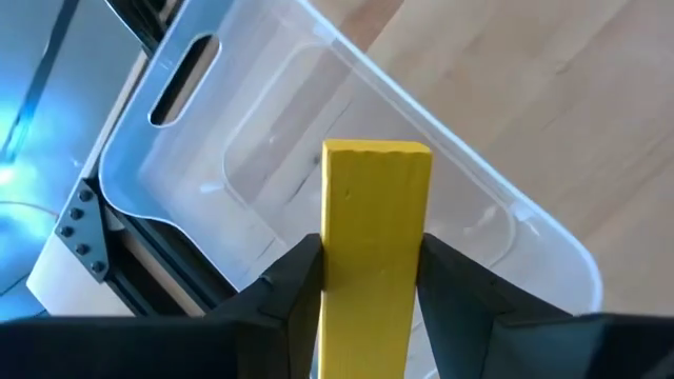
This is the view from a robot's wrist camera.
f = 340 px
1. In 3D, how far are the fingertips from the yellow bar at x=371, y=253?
The gap is 0.013 m.
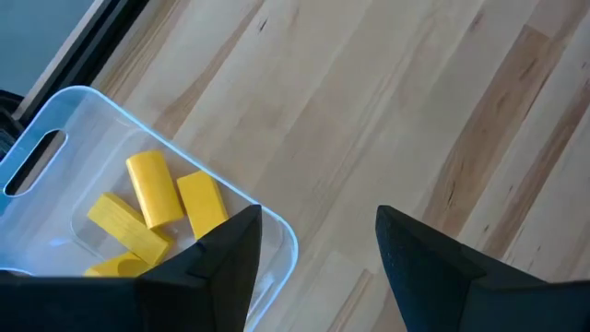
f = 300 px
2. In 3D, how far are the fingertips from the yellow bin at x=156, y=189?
The gap is 0.184 m.
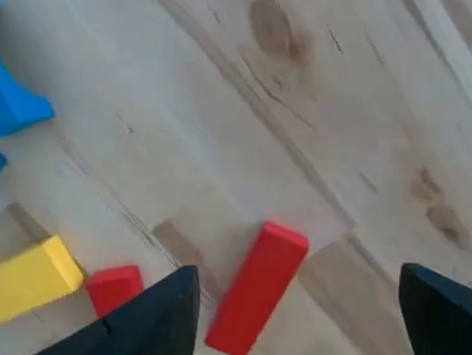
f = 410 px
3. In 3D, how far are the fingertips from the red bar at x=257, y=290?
The gap is 0.110 m.
